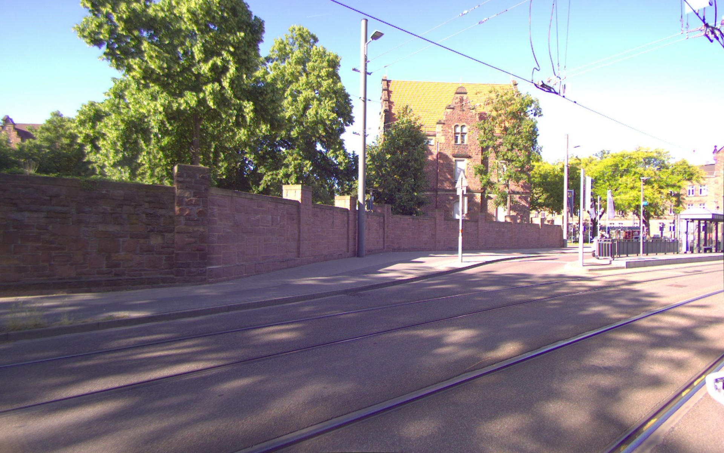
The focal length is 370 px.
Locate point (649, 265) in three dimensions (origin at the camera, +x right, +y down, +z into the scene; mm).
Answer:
(13210, 1599, 17196)

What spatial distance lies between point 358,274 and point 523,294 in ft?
14.7

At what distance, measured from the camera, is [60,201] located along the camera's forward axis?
763cm

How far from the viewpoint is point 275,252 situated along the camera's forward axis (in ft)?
38.7

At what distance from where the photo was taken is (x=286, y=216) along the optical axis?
484 inches

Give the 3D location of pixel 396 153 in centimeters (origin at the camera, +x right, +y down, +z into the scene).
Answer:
(241, -549, 2783)

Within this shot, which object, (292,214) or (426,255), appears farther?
(426,255)

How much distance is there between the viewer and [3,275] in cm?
719

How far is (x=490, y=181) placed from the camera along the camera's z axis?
39929mm

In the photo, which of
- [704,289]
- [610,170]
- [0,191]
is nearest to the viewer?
[0,191]

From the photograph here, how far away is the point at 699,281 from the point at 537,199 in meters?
57.9

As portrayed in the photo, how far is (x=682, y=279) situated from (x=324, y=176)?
3219 cm

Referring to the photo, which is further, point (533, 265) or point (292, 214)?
point (533, 265)

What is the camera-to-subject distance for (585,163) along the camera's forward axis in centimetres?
5496

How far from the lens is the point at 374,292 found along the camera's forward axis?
891 centimetres

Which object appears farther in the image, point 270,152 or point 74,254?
point 270,152

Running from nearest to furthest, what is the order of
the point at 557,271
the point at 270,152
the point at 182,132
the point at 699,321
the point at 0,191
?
the point at 699,321
the point at 0,191
the point at 557,271
the point at 182,132
the point at 270,152

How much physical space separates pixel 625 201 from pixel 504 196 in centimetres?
1918

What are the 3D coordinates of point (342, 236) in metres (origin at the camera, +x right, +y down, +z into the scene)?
(-0.96, 0.33, 16.39)

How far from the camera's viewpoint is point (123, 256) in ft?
26.9

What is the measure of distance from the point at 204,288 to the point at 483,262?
41.5 feet

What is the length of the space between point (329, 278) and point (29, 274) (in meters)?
6.30

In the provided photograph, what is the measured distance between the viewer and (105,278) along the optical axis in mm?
7989
